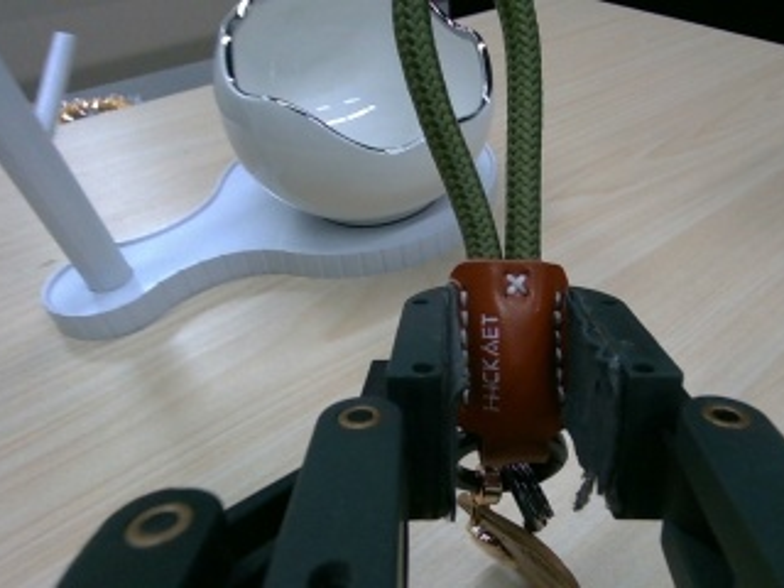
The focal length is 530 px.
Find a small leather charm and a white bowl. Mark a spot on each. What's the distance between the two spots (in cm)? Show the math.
Small leather charm: at (513, 290), depth ≈ 9.1 cm
White bowl: at (314, 135), depth ≈ 22.0 cm
Difference across the image ≈ 9.7 cm
Depth difference = 22.0 - 9.1 = 12.9 cm
Distance = √(difference across the image² + depth difference²) = √(9.7² + 12.9²) = 16.1 cm
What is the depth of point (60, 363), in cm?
23.6
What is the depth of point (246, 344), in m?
0.243
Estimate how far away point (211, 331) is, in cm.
24.8
